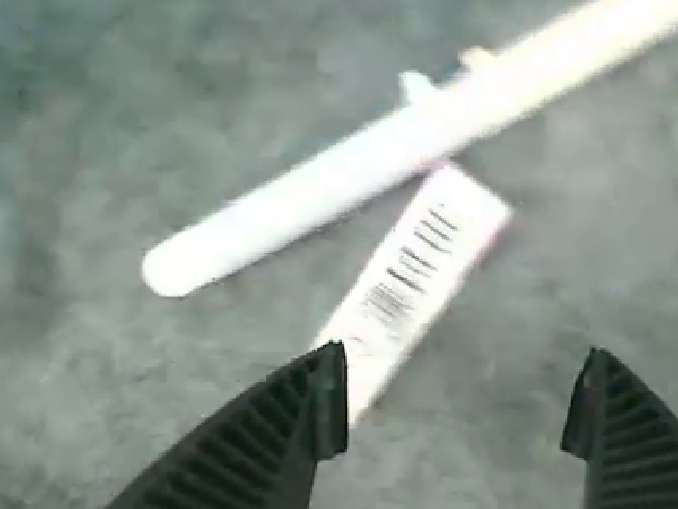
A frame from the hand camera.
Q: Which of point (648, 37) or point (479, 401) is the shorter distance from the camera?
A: Point (648, 37)
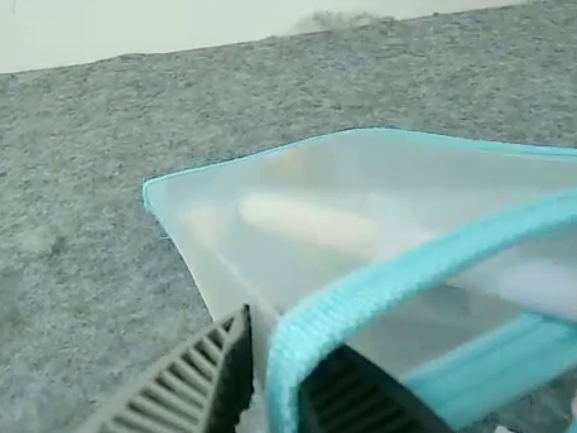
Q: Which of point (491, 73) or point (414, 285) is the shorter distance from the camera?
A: Point (414, 285)
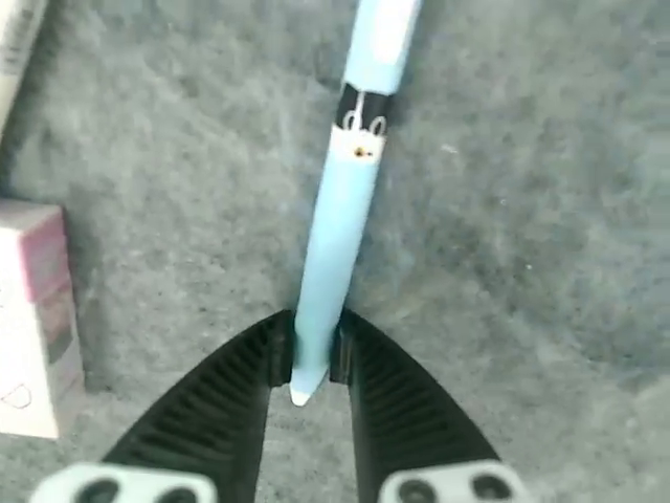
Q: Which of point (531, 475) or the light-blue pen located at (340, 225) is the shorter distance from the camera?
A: The light-blue pen located at (340, 225)
